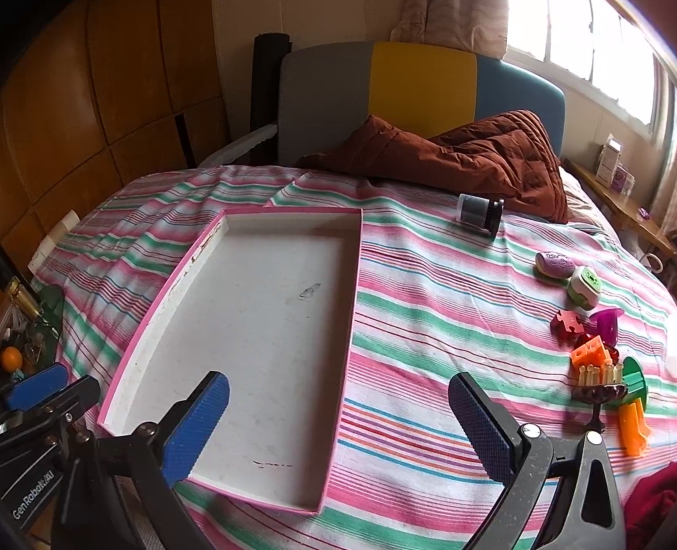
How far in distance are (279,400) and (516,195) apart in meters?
0.47

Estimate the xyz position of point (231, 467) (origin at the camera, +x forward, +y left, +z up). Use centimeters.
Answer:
(13.2, 7.4, -12.9)

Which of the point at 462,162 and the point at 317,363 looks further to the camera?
the point at 462,162

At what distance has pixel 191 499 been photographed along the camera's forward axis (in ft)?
0.37

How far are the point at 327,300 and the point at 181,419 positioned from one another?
0.591 ft

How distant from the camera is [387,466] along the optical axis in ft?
0.45

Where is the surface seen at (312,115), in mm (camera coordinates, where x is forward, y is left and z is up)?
(884, 100, 621)

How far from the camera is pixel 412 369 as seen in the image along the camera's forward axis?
190 millimetres

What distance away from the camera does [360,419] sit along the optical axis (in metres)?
0.16

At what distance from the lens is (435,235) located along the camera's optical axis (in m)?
0.32

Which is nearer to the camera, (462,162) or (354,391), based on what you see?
(354,391)

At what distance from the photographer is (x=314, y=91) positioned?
0.82 metres

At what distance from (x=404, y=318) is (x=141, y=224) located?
495 mm

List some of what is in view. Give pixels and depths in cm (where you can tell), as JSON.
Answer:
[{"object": "brown quilt", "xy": [468, 155], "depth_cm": 39.2}, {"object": "shelf", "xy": [618, 202]}, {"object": "dark jar", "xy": [479, 211], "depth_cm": 31.1}]

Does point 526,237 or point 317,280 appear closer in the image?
point 317,280

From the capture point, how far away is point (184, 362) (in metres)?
0.19

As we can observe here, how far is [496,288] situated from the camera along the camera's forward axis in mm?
257

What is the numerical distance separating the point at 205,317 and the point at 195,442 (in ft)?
0.59
